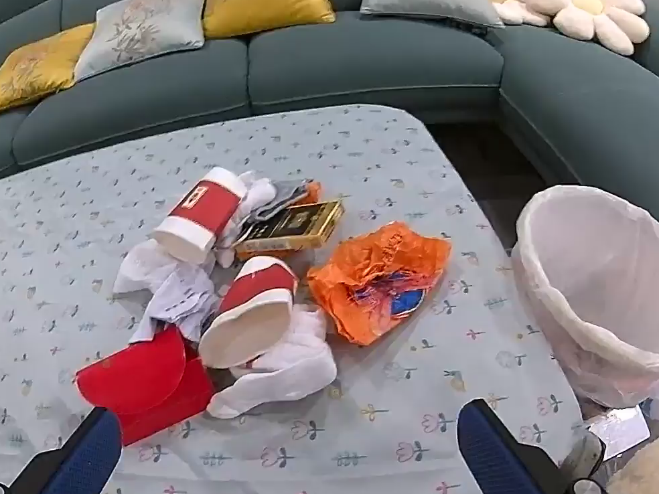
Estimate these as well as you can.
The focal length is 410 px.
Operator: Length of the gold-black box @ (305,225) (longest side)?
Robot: 3.6 inches
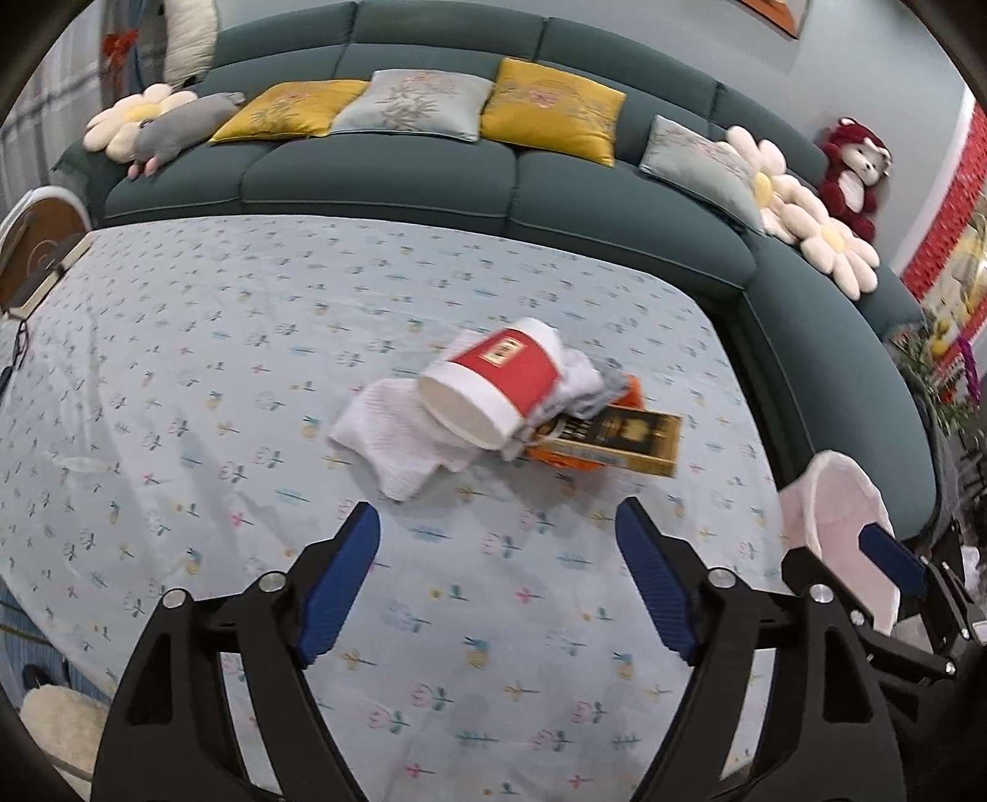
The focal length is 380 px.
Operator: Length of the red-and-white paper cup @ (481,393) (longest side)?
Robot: 3.8 inches
